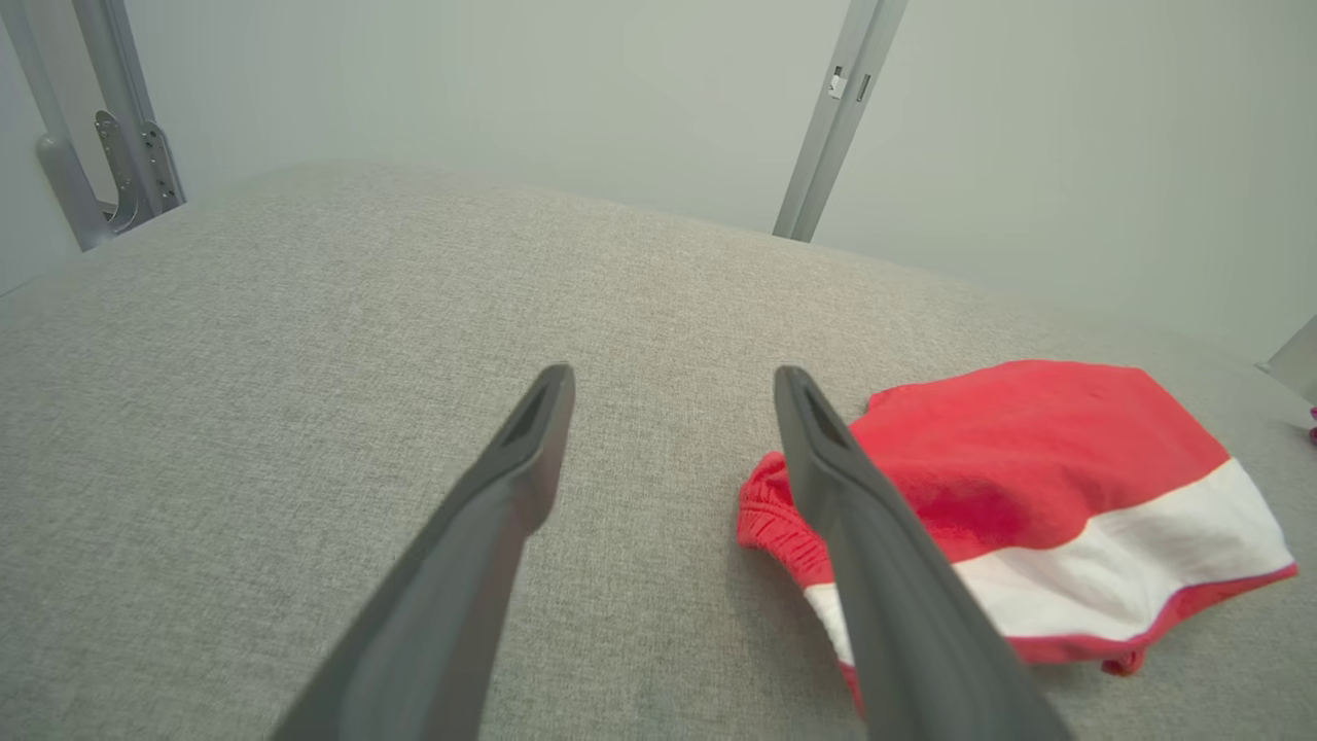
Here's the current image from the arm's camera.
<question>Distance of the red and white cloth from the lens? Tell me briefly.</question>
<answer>Roughly 0.168m.</answer>
